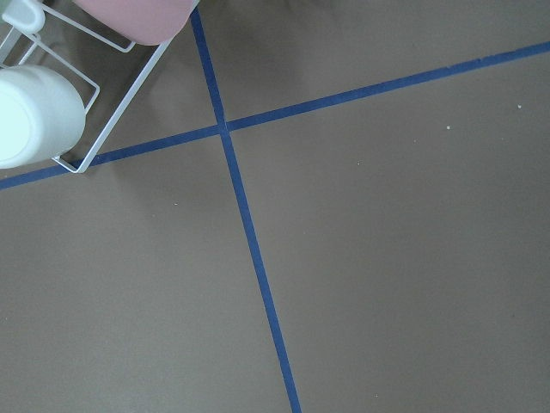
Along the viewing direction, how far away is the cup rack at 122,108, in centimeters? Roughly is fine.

About 40 cm.

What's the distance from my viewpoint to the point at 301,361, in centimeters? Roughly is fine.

About 42 cm from the camera.

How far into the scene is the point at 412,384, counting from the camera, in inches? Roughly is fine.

17 in from the camera.

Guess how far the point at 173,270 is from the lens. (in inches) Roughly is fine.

Close to 16 in.

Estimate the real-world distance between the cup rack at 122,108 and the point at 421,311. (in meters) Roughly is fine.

Around 0.37 m, point to point.

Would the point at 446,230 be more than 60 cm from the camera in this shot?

no

